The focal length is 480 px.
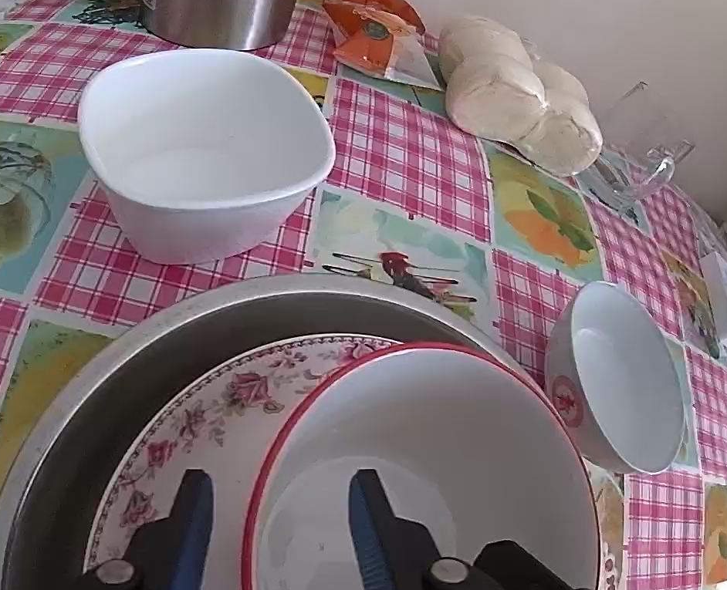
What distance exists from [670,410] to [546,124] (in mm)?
236

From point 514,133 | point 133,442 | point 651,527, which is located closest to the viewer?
point 133,442

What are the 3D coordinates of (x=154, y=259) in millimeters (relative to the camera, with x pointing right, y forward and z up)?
(-97, 206, 19)

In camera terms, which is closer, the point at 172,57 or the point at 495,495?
the point at 495,495

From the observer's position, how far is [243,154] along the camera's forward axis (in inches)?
9.86

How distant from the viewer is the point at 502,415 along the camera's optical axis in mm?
143

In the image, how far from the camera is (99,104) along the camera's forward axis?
176mm

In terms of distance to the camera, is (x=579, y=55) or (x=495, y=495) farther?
(x=579, y=55)

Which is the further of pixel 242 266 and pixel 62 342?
pixel 242 266

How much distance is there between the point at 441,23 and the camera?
1.601 ft

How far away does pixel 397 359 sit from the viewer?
12.2 centimetres

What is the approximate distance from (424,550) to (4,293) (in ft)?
0.674

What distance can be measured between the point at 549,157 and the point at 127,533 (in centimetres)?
40.7

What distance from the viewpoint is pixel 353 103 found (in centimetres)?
33.3

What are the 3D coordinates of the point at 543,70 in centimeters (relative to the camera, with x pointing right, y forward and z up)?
(17.0, 37.6, 20.6)

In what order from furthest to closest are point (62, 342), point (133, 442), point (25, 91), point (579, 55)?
1. point (579, 55)
2. point (25, 91)
3. point (62, 342)
4. point (133, 442)

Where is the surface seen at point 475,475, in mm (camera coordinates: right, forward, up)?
(41, 155, -61)

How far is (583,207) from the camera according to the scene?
0.399m

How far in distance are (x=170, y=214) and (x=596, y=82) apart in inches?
22.97

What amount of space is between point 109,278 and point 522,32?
1.732 feet

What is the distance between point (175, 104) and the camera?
0.220 meters

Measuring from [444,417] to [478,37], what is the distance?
1.114ft

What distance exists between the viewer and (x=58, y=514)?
0.095 metres
